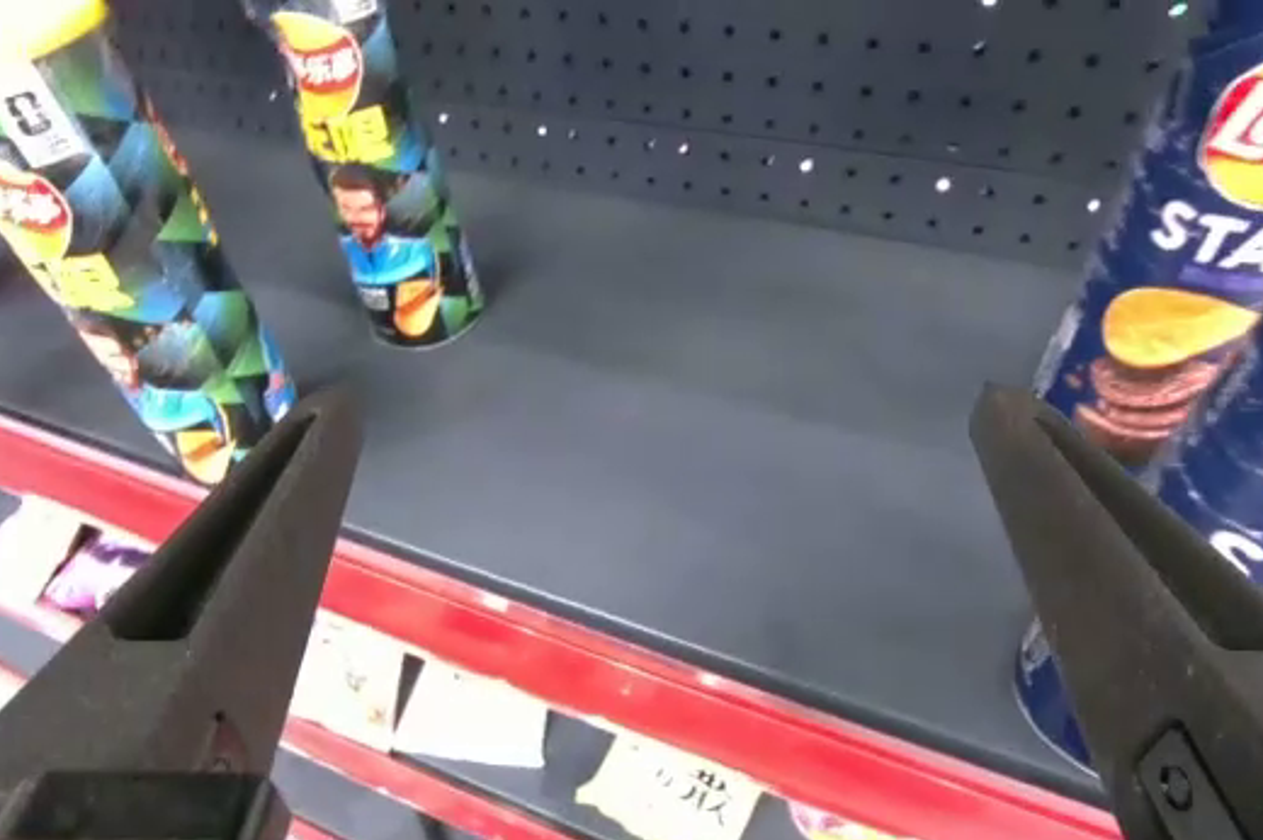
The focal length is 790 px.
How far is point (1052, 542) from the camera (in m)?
0.103
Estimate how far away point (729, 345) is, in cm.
41.9
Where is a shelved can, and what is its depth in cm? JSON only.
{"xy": [365, 134], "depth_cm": 33.9}
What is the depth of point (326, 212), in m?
0.546
